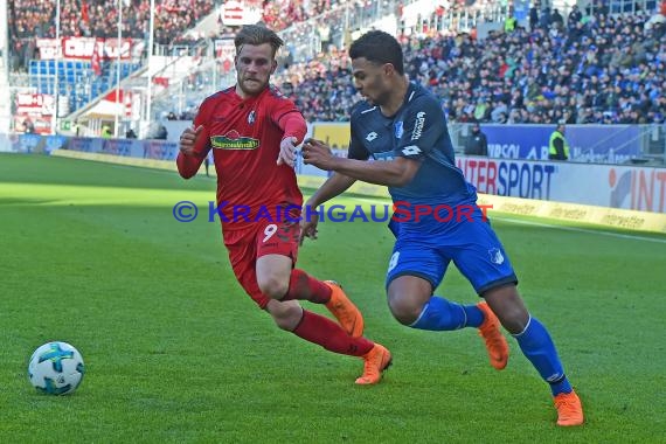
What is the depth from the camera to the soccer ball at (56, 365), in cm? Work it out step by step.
Opposite edges: (27, 368), (84, 368)
True span across the view ≈ 30.7 cm
Span in pixels = 84 − 27 = 57 px
Focal length ≈ 1280 px
Depth = focal length × true span / span in pixels = 1280 × 30.7 / 57 = 689.4 cm
